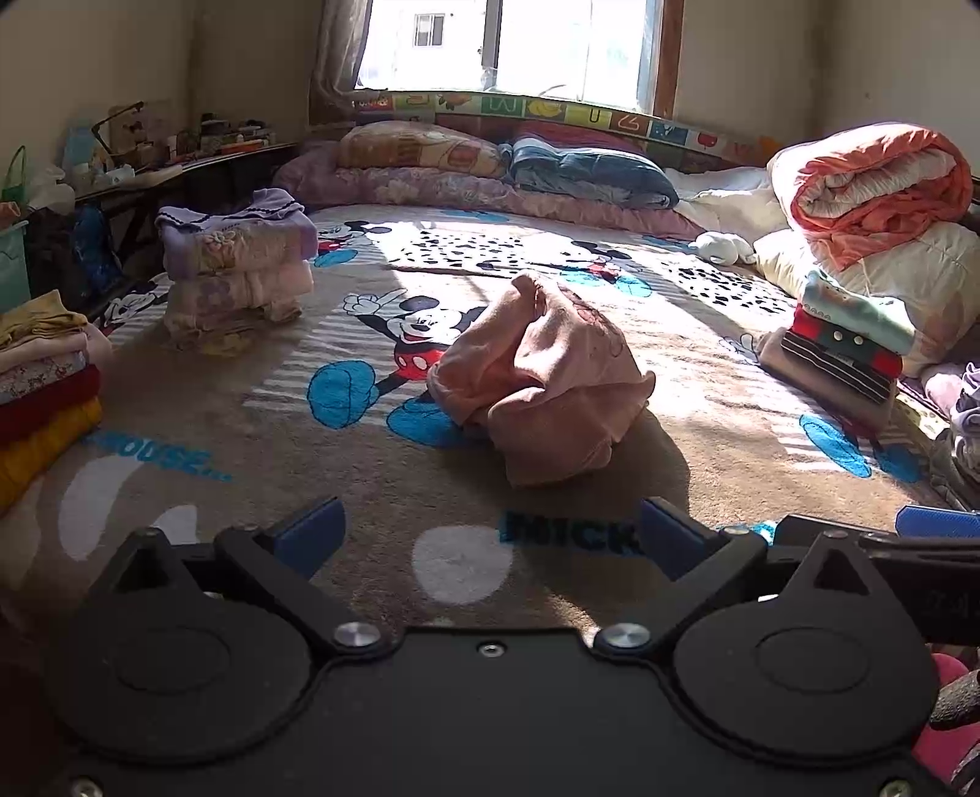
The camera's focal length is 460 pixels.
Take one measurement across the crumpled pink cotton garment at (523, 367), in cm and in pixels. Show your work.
Physical size ≈ 16.8 cm
Edges: (475, 321), (612, 451)
Apparent size = √((612 - 475)² + (451 - 321)²) = 189 px
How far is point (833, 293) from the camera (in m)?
0.499
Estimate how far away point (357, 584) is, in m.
0.284
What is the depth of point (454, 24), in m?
1.448
